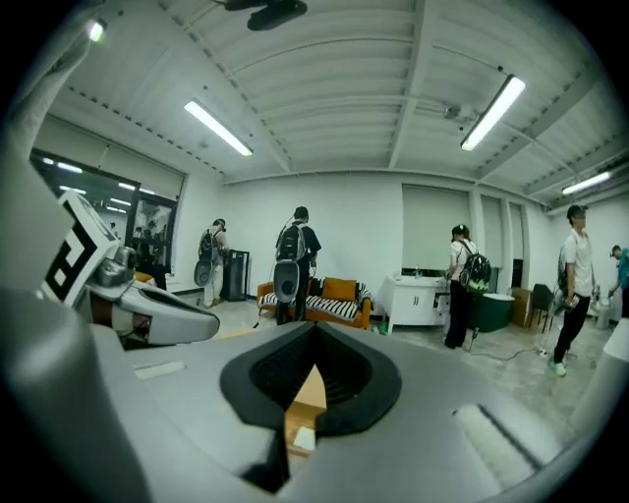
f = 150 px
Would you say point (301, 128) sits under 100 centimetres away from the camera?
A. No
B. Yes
A
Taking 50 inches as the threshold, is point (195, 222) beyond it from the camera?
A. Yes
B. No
A
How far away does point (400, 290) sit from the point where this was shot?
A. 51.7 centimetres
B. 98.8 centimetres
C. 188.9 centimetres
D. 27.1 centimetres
C
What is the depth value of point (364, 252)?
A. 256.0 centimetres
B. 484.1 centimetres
A
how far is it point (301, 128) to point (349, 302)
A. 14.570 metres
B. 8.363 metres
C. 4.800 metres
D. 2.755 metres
D
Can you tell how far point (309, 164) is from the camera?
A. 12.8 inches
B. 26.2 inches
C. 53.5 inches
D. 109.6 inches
D
